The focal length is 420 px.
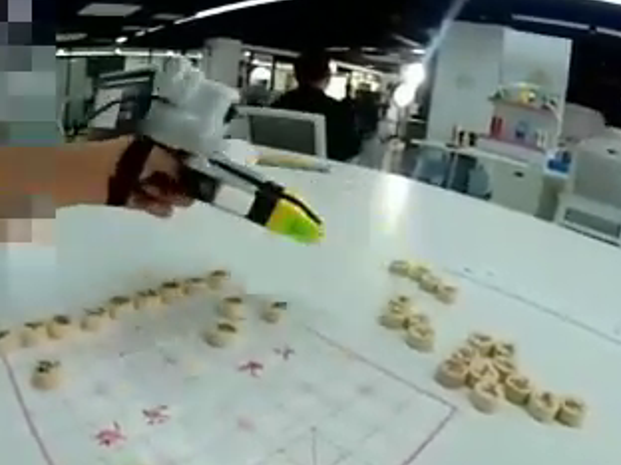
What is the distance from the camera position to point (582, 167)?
2162mm

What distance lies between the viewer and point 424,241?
26.55 inches

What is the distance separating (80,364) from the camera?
0.284 m

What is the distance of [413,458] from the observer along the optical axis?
0.233m

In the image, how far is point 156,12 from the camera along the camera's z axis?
16.394ft

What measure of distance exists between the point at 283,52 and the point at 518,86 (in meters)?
3.130

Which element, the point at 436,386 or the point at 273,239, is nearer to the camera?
the point at 436,386

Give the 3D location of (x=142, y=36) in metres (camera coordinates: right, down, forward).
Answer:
(-2.419, -2.904, 5.282)

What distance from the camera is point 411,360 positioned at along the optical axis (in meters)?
0.341

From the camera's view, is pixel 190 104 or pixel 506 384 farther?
pixel 190 104

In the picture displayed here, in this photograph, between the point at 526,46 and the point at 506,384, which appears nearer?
the point at 506,384

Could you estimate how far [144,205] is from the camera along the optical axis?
1.265 ft

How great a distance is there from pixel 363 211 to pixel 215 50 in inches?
207.43

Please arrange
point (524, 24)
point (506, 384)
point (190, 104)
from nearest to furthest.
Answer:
point (506, 384), point (190, 104), point (524, 24)

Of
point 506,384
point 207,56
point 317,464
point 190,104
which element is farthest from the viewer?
point 207,56

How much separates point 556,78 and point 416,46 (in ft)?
7.167

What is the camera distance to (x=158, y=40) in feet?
17.530

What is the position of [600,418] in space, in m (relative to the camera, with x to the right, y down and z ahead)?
(0.247, 0.151, 0.267)

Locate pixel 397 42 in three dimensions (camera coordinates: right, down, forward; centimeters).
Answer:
(113.1, -257.6, 514.5)

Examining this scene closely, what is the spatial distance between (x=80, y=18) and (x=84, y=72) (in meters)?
0.832

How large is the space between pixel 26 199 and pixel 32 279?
0.140 metres

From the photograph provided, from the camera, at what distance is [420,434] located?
0.255 m

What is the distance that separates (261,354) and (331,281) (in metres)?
0.173
